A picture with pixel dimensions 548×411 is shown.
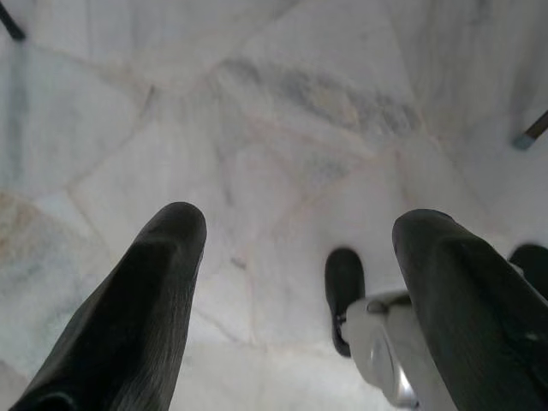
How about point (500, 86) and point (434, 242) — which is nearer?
point (434, 242)

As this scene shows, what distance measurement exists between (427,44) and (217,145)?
16.58 inches

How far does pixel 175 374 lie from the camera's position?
0.08 m

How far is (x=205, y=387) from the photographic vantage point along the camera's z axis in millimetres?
655

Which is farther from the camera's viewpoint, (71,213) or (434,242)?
(71,213)

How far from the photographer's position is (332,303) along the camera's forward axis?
1.990 feet

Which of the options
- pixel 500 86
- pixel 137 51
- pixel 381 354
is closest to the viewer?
pixel 381 354

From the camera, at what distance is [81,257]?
68.3 cm

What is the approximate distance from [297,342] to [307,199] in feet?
0.85

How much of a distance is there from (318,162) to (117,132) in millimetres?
391

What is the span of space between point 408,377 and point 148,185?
1.873ft

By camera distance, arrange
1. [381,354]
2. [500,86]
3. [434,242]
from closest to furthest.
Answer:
[434,242]
[381,354]
[500,86]

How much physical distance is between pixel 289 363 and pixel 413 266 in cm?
61.1

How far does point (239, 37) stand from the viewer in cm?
65.6

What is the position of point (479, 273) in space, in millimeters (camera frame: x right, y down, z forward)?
(39, 13, 66)

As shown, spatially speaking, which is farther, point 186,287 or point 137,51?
point 137,51

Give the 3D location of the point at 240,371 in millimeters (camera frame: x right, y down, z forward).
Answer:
(-65, 309, 647)

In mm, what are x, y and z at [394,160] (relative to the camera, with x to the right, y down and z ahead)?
(212, -78, 623)

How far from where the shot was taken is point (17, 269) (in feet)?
2.29

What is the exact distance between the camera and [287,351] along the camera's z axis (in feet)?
2.09

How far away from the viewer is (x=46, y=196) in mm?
693

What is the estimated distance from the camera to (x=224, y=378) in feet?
2.13

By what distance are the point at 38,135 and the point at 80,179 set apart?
12.7 centimetres
